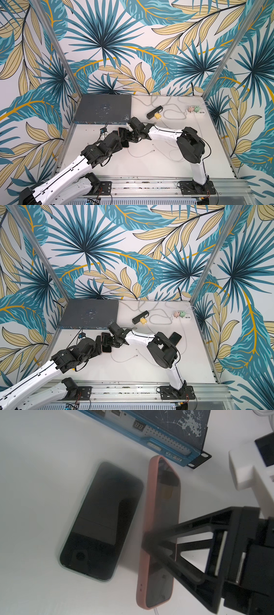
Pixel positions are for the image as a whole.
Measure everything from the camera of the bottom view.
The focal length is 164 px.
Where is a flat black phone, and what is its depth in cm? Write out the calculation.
Location: (101, 523)
Edge pixels: (82, 574), (123, 469)
Size in the image = sqrt((123 - 82)^2 + (574 - 469)^2) = 113 px
Actual size ≈ 14.8 cm
Depth = focal length * actual size / size in the image = 164 * 14.8 / 113 = 21.5 cm
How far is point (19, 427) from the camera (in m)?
0.209
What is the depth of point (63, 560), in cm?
19.8
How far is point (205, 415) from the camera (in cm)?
25.1
